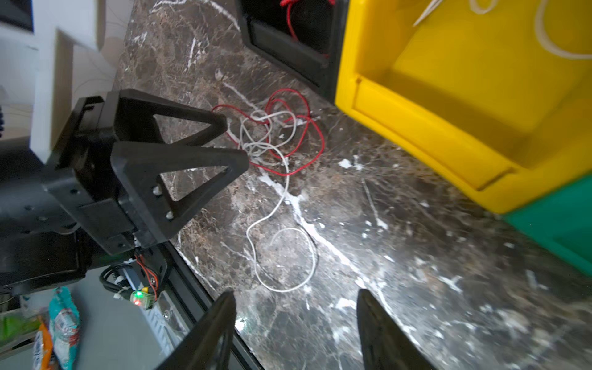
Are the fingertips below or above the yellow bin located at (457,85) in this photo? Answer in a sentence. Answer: The fingertips appear below the yellow bin located at (457,85) in the photo.
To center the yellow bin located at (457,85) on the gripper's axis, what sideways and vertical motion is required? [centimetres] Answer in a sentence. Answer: Aligning the claw with the yellow bin located at (457,85) in the tool frame takes 11.2 cm to the right and 8.1 cm up.
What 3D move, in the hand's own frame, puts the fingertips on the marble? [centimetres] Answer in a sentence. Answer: The move is 12.8 cm to the right, 4.0 cm down and 2.7 cm forward.
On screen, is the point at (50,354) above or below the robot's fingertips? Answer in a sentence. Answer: The point at (50,354) appears below the robot's fingertips in the image.
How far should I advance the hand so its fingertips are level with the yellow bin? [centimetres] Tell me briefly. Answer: Still 9.7 cm.
